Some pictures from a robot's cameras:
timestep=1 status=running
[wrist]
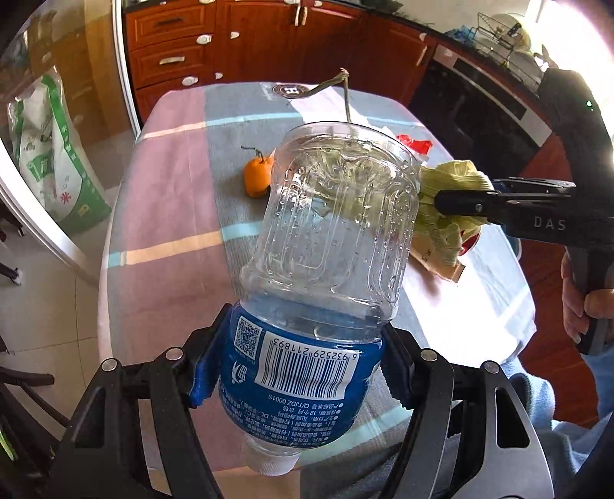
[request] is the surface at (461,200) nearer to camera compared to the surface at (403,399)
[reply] No
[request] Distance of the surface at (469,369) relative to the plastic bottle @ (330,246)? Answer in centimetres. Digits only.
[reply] 7.6
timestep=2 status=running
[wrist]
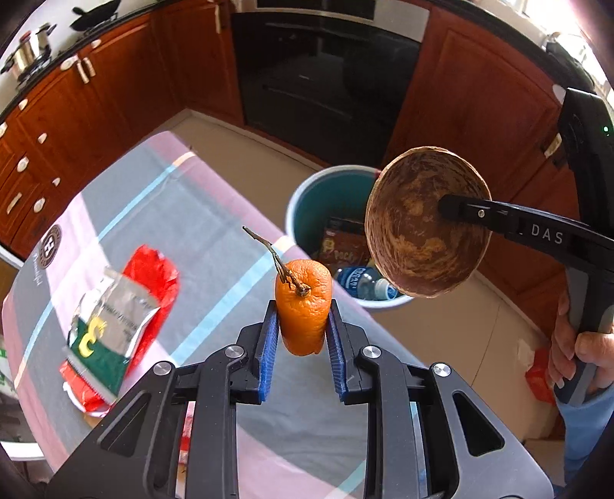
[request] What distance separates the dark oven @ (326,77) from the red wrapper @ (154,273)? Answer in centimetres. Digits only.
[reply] 62.3
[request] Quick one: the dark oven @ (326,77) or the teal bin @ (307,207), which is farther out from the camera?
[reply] dark oven
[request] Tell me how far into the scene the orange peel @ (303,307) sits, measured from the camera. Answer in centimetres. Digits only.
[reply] 10.3
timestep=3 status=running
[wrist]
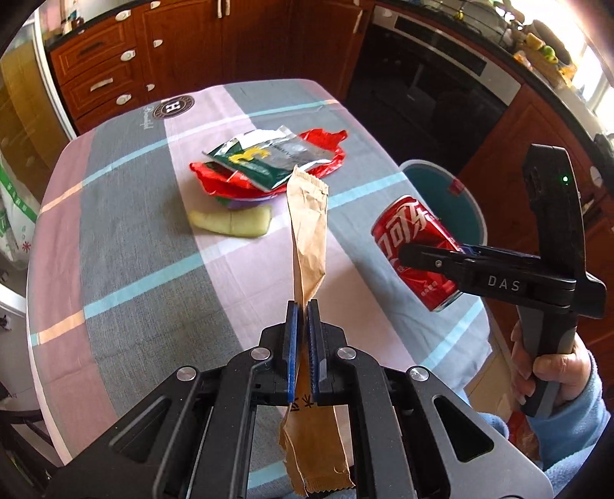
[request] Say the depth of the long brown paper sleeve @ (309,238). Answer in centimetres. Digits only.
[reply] 14.6
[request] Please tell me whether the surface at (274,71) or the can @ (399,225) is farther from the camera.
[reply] surface at (274,71)
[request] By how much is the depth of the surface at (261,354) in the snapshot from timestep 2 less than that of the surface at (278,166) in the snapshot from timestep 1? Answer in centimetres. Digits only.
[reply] 2.2
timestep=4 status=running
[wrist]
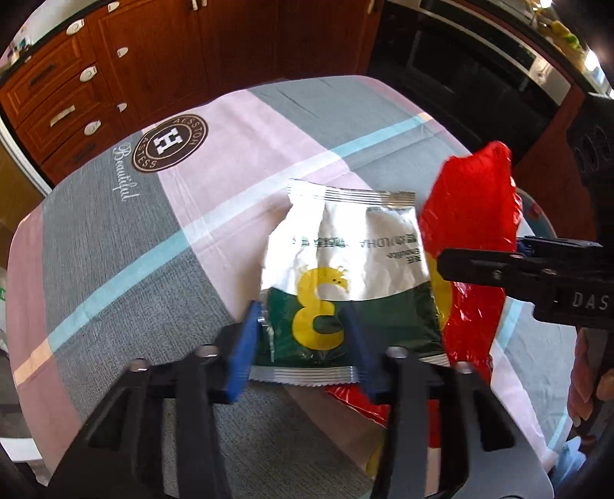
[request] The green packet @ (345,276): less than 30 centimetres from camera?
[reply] Yes
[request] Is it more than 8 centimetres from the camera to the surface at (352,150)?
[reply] Yes
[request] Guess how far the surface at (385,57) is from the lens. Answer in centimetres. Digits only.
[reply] 56.5
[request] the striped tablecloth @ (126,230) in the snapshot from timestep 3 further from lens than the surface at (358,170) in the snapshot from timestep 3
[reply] No
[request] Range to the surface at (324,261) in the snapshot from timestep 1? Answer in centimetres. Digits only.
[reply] 8.7
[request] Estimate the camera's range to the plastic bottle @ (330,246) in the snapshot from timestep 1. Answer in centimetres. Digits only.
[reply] 8.8
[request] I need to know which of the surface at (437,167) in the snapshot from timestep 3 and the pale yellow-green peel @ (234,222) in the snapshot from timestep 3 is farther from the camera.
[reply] surface at (437,167) in the snapshot from timestep 3
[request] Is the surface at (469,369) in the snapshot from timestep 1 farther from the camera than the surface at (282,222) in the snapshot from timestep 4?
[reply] No
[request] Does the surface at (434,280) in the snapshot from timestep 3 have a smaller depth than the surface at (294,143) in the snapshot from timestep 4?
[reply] Yes
